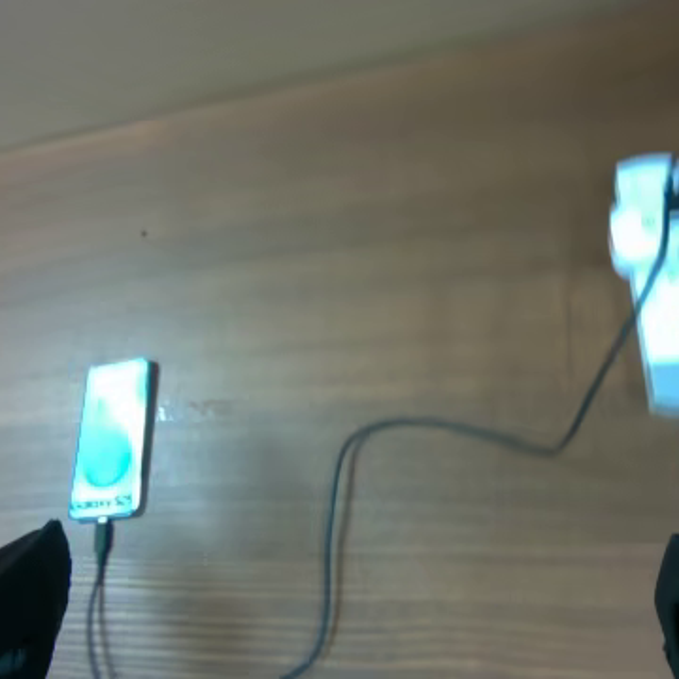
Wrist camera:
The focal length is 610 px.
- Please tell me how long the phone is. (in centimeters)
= 14.5
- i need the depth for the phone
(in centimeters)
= 57.9
